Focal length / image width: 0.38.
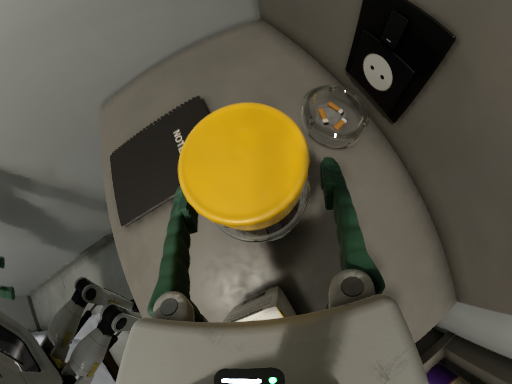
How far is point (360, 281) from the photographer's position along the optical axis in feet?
0.20

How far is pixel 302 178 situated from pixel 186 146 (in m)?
0.06

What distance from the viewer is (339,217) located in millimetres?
104

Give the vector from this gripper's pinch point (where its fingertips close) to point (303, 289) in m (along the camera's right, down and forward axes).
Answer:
(0.059, 0.127, 0.040)

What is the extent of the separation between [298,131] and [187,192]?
59 millimetres

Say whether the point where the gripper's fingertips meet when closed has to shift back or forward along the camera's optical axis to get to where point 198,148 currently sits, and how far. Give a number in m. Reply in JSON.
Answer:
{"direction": "back", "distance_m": 0.085}

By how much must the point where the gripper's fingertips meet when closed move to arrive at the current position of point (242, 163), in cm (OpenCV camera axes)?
(-0.6, -0.7, -9.0)

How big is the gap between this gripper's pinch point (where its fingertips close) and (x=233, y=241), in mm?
100

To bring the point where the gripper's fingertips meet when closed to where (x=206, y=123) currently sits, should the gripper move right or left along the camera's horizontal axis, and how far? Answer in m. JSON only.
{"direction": "left", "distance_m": 0.026}

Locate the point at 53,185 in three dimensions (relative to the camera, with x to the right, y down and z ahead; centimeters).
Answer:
(-77.9, -2.5, 45.5)

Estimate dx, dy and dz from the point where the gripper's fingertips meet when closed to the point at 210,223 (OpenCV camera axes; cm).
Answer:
(-6.1, 4.8, 7.6)

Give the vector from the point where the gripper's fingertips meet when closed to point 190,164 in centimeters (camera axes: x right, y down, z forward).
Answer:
(-3.2, -0.8, -8.7)

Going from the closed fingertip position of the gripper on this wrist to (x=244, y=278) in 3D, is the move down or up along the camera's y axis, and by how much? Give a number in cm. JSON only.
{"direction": "down", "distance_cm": 11.5}

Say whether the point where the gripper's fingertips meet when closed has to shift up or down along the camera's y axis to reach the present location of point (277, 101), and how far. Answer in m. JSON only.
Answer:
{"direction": "up", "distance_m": 0.139}

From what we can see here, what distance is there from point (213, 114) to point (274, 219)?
0.06 meters

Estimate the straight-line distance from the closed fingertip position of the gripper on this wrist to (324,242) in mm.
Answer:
121

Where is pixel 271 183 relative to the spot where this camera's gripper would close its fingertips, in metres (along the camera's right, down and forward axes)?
(0.006, 0.002, -0.094)

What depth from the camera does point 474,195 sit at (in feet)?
0.39

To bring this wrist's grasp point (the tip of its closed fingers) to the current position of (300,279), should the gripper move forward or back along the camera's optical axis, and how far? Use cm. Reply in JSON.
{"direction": "forward", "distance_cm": 4.4}

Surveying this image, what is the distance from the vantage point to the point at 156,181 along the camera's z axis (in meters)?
0.27
